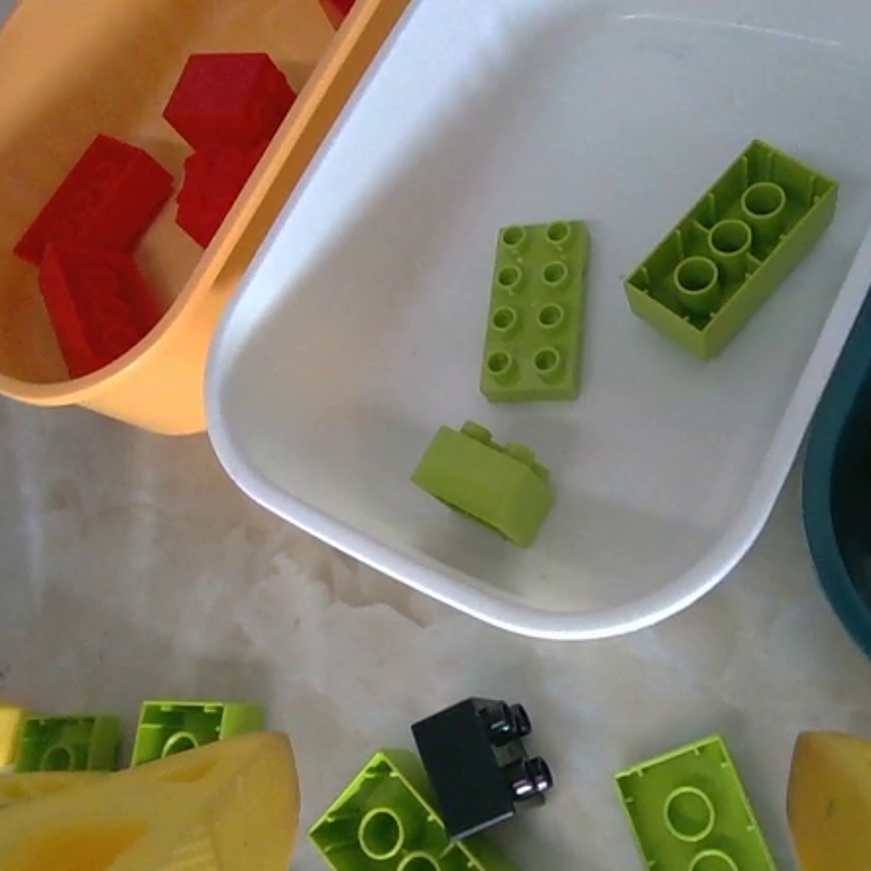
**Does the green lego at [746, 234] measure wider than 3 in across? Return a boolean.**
False

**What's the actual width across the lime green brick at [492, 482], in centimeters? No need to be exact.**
2 cm.

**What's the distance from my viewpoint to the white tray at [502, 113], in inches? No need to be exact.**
11 in.

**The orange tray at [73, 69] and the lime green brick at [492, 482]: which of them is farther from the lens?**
The orange tray.

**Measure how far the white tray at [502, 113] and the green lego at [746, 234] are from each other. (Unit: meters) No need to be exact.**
0.11 m.

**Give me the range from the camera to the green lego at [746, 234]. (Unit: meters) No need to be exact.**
0.24 m.

